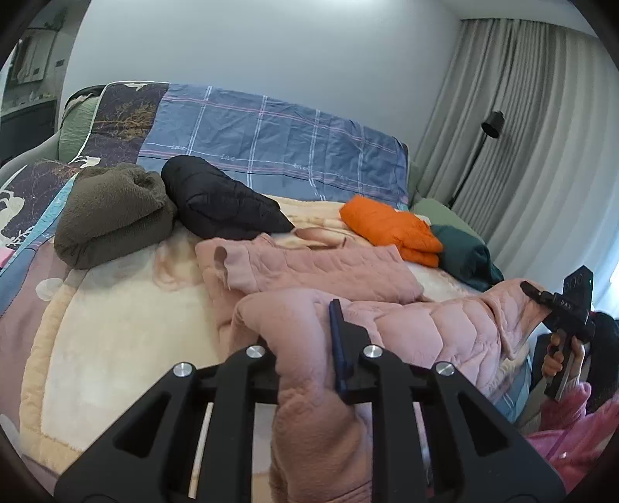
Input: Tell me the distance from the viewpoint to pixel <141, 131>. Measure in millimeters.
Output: 867 millimeters
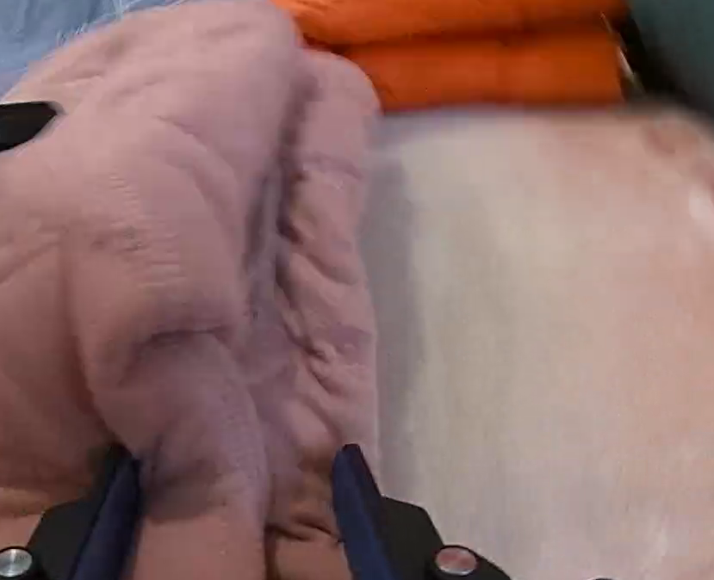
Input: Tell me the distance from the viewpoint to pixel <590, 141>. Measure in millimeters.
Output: 212 millimeters
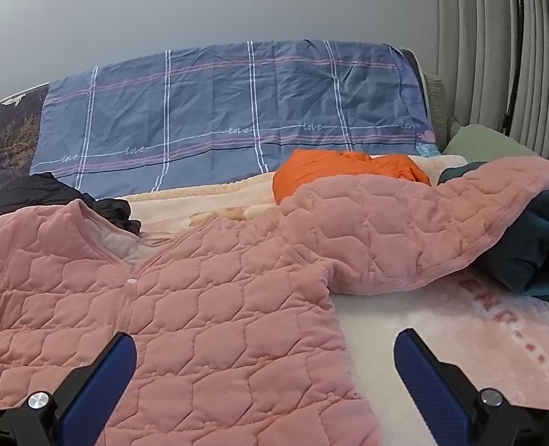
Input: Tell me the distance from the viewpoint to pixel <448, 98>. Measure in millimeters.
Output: 1290 millimeters
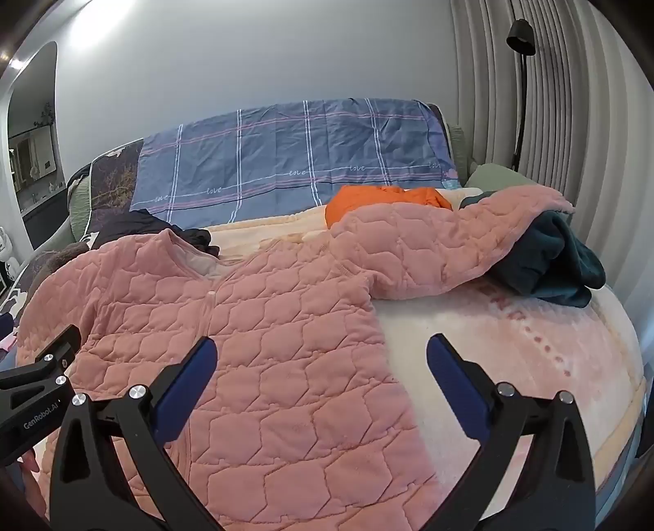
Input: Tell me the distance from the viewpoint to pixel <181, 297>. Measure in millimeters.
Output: 346 millimeters
